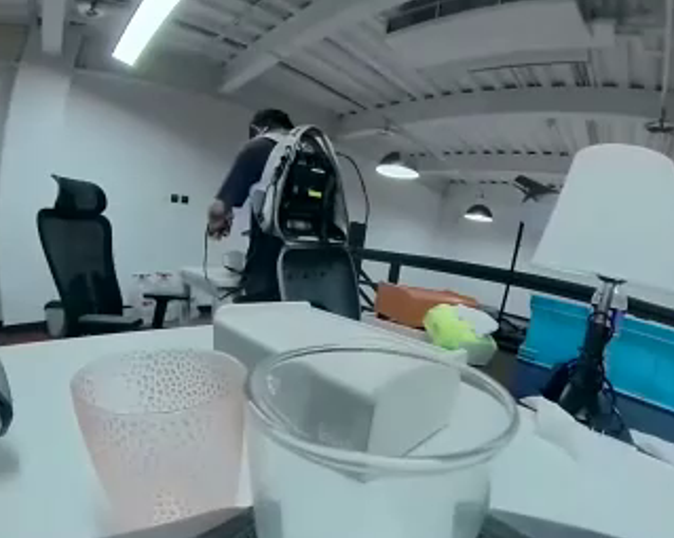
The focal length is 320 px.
Depth comparison of point (554, 176) and point (193, 100): the farther is point (554, 176).
Looking through the camera, point (222, 142) is about 3.89 meters away.
The distance from the camera to point (351, 79) comes out to 3.84 meters.
